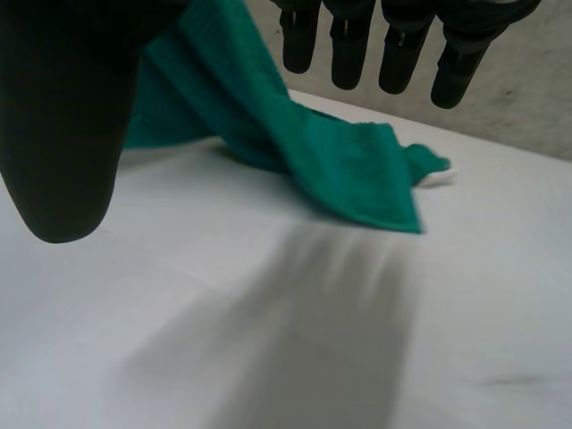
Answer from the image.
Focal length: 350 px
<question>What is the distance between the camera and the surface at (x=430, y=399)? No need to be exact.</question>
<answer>246 mm</answer>
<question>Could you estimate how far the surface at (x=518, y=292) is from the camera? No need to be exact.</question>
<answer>330 mm</answer>
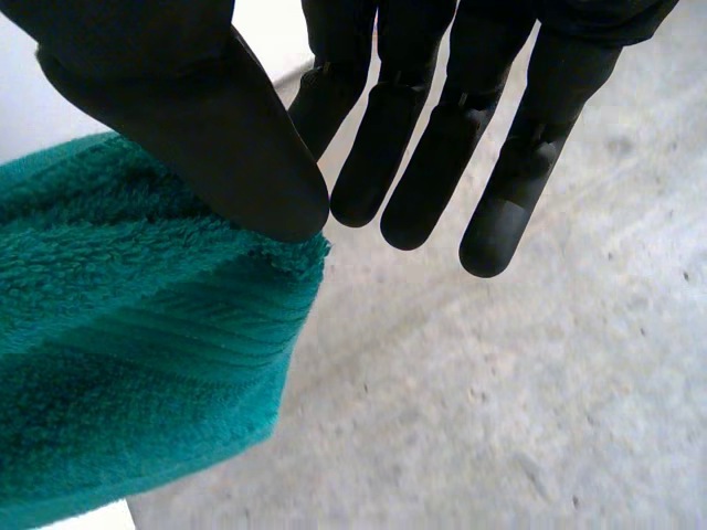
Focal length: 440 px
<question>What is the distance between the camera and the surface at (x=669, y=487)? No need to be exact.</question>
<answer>605 mm</answer>
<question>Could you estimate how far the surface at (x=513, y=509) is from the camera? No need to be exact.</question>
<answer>621 mm</answer>
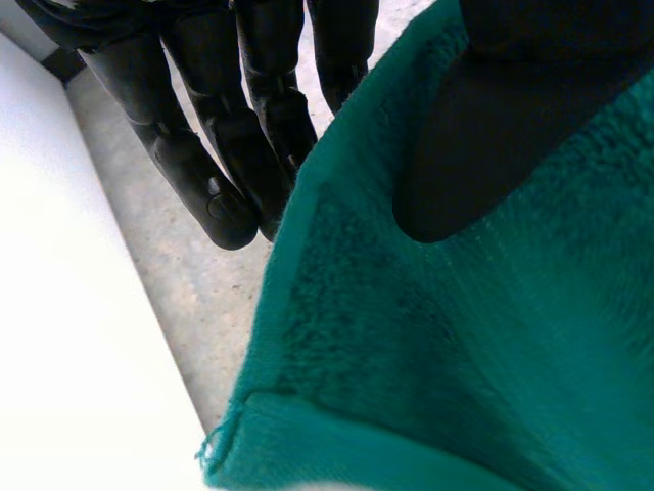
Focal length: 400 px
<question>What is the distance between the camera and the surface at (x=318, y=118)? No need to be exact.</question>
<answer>743 mm</answer>
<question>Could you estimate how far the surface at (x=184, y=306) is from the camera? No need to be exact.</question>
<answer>696 mm</answer>
